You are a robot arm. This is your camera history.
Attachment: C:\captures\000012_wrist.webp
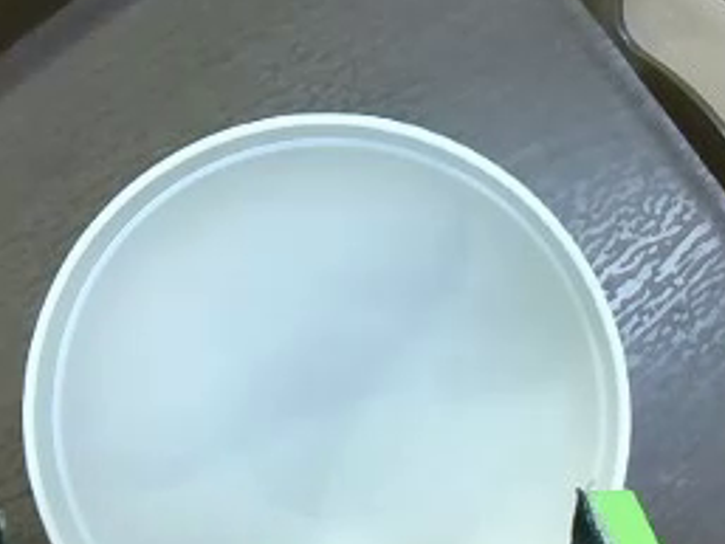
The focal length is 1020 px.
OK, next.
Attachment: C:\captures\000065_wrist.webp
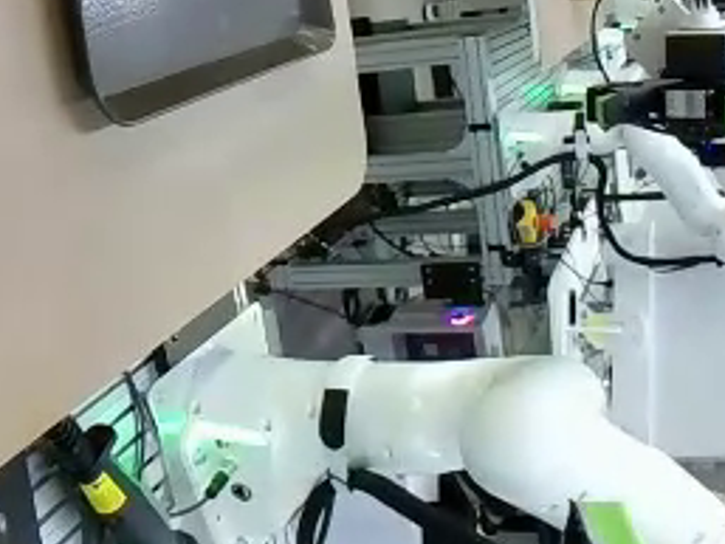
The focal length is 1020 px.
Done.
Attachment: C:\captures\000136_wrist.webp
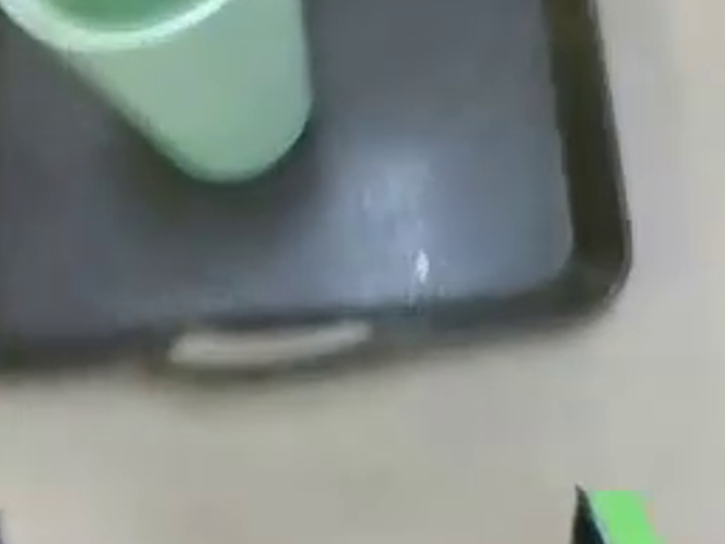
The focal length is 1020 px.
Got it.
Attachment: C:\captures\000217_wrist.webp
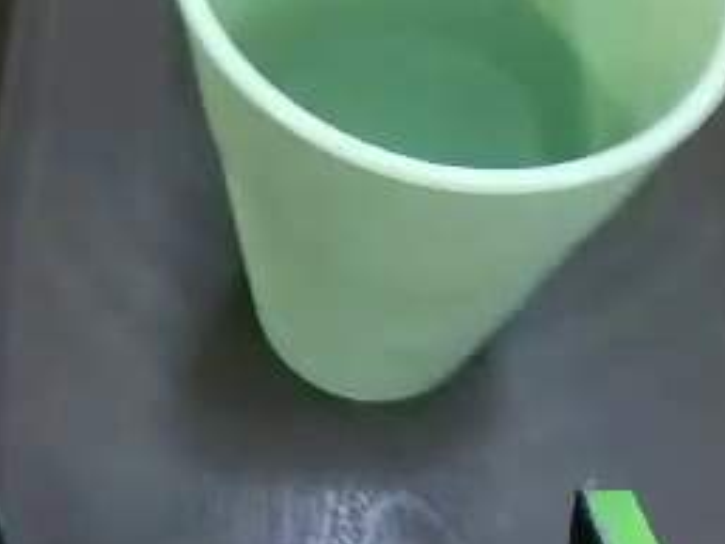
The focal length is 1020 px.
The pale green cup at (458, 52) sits 22.9 centimetres from the camera.
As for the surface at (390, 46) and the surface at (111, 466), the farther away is the surface at (111, 466).
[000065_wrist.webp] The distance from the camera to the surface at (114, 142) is 65.9 centimetres.
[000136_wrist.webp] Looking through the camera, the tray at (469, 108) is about 42.3 centimetres away.
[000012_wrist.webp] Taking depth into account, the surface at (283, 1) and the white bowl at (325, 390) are 9.8 centimetres apart.
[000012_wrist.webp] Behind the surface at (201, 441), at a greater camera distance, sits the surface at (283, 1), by 3.5 centimetres.
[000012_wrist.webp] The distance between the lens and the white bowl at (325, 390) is 22.2 centimetres.
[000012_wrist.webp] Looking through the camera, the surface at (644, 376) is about 23.6 centimetres away.
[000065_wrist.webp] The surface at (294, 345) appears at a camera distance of 297.7 centimetres.
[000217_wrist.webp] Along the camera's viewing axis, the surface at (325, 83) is 23.3 centimetres out.
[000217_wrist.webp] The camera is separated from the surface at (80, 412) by 27.3 centimetres.
